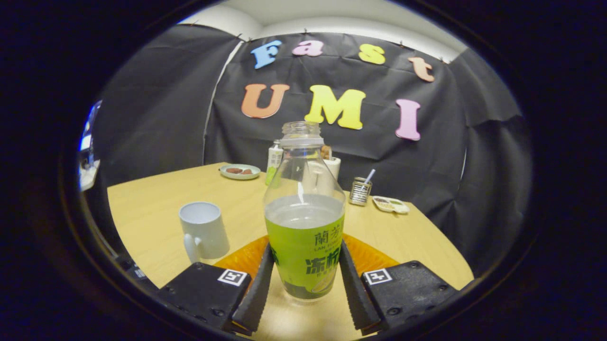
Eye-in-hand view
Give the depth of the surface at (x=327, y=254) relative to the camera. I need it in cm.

10.0 cm

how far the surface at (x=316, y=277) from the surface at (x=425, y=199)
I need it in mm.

870 mm

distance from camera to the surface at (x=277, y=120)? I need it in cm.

83.2 cm

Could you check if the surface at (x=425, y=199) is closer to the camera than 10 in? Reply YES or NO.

NO

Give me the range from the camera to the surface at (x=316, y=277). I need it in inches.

4.1 in

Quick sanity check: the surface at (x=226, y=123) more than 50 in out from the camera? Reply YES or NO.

NO

